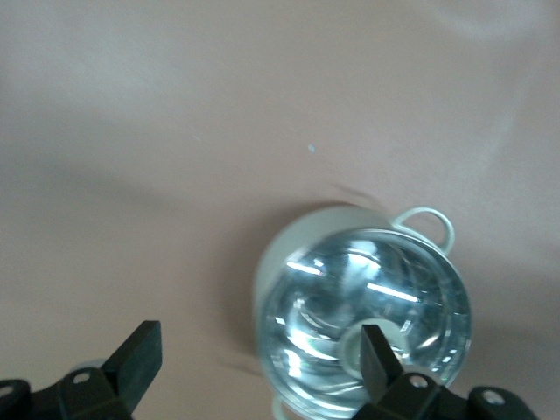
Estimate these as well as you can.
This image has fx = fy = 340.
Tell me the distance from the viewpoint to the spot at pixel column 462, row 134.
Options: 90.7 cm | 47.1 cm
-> 47.1 cm
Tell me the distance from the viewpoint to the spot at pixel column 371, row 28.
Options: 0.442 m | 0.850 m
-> 0.442 m
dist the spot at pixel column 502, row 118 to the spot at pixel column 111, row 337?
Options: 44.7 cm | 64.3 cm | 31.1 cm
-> 64.3 cm
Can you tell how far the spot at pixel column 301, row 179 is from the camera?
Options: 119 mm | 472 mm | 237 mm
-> 472 mm
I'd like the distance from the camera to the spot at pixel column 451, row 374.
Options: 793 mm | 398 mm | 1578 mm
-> 398 mm
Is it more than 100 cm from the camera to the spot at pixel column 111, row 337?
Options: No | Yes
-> No
